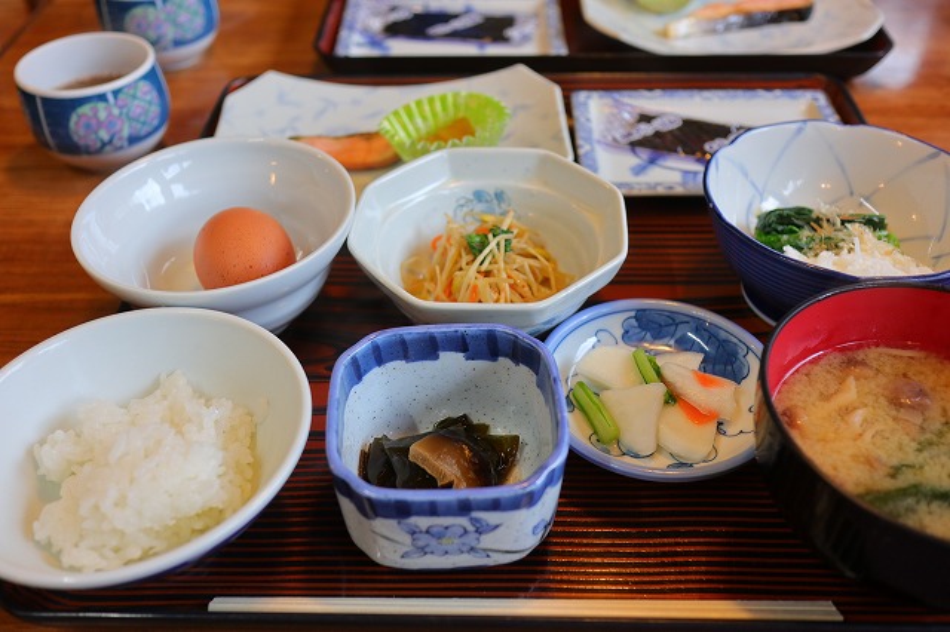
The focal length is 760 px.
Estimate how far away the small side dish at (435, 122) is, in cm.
49.1
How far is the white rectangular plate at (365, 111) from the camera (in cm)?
52.7
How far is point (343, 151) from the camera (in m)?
0.484
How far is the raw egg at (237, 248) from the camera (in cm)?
36.8
